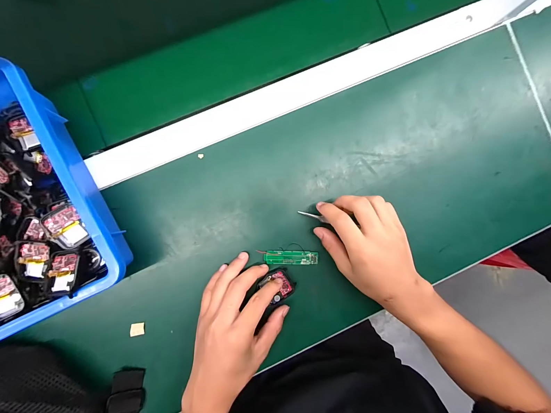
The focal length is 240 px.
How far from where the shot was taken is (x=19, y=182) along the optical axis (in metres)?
0.259

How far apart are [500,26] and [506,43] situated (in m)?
0.025

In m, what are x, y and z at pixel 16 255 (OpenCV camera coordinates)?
(-0.272, 0.051, 0.249)

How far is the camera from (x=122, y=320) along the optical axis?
0.298m

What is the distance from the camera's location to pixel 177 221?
1.016 feet

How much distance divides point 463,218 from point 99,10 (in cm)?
102.7

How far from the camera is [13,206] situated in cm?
25.6

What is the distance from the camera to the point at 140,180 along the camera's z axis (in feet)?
0.996

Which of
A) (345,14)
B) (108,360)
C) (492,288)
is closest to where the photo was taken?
(108,360)

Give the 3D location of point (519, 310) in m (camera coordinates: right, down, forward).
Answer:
(1.282, 0.545, 1.245)

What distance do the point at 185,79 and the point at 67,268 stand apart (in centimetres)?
25.8

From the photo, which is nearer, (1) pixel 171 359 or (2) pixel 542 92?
(1) pixel 171 359

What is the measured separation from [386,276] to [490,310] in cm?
161.8

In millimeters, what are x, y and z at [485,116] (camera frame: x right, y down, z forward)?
(304, -131, 343)

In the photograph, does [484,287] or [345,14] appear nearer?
[345,14]

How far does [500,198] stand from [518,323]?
1.488 meters

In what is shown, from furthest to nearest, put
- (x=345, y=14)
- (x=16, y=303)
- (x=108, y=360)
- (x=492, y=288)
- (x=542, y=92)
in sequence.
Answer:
(x=492, y=288) > (x=542, y=92) > (x=345, y=14) > (x=108, y=360) > (x=16, y=303)

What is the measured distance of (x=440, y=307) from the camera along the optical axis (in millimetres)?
287

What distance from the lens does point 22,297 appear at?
0.802ft

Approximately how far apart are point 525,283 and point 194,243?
5.342 ft

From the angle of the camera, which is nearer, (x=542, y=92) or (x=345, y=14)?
(x=345, y=14)

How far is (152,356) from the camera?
0.997ft

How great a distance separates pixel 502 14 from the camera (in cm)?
32.5
